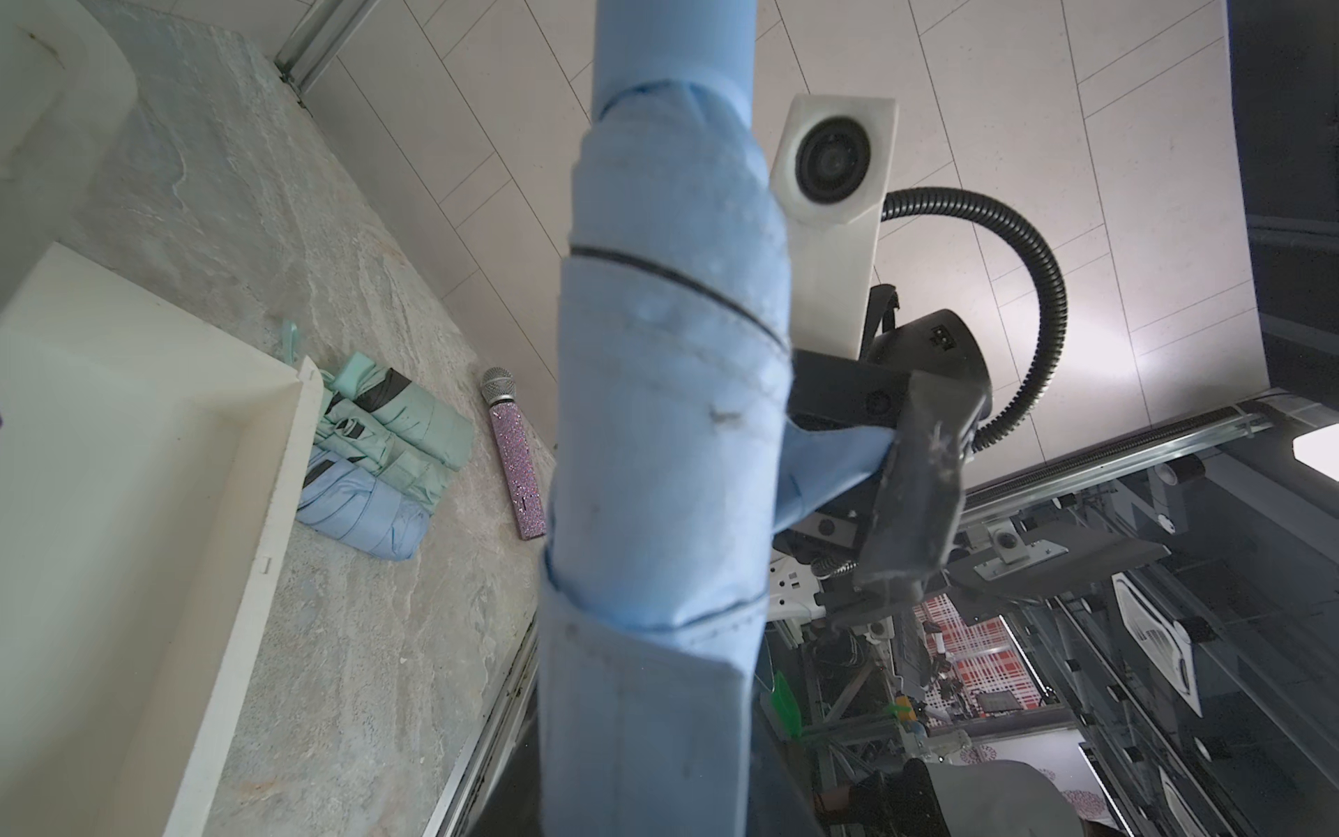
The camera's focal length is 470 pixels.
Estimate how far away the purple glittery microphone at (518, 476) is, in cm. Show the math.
Real size ≈ 23.1 cm
Endpoints: (493, 368), (533, 537)
Size in the image = √((533 − 493)² + (537 − 368)²) = 174 px
Depth = focal length × real size ÷ size in the image = 470 × 23.1 ÷ 174 = 62.4 cm
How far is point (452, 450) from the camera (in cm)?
54.7
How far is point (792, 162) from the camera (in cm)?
17.5
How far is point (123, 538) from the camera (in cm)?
28.2
